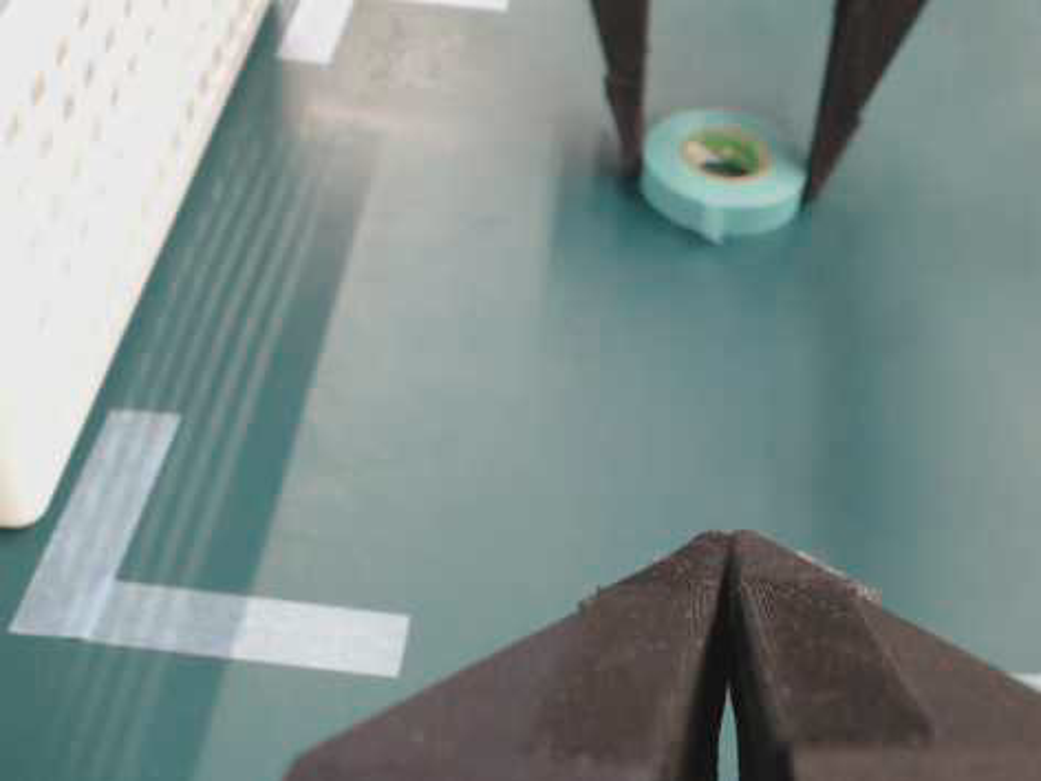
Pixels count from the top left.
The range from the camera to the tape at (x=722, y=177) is 18 inches.
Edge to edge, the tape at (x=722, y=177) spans 2 inches.
